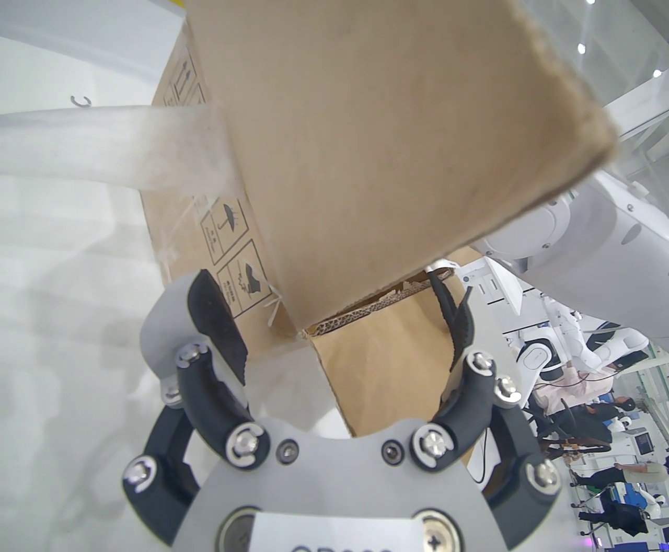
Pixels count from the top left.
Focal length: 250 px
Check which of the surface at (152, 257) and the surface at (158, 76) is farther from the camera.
surface at (158, 76)
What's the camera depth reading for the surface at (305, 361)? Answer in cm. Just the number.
31.3
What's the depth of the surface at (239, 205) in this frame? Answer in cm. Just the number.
13.3
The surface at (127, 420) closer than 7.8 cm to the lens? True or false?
false
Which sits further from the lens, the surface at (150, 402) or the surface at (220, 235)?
surface at (150, 402)
